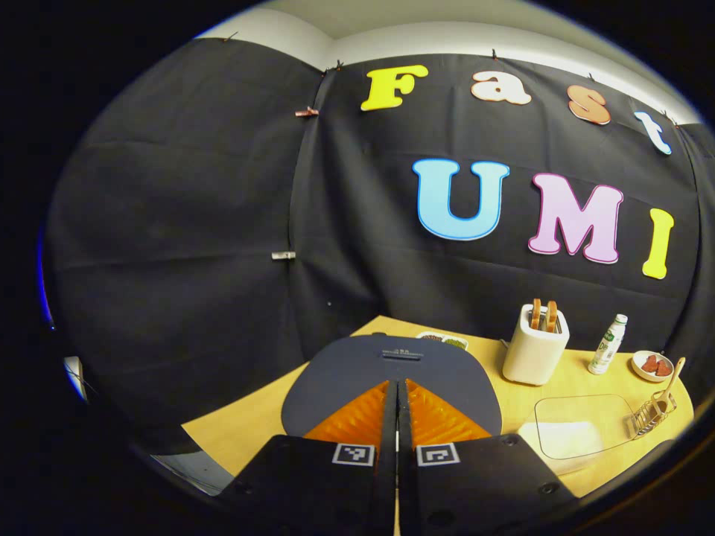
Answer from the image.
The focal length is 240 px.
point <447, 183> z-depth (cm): 70
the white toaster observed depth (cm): 37
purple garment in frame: NO.
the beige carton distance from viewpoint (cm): Not in view.
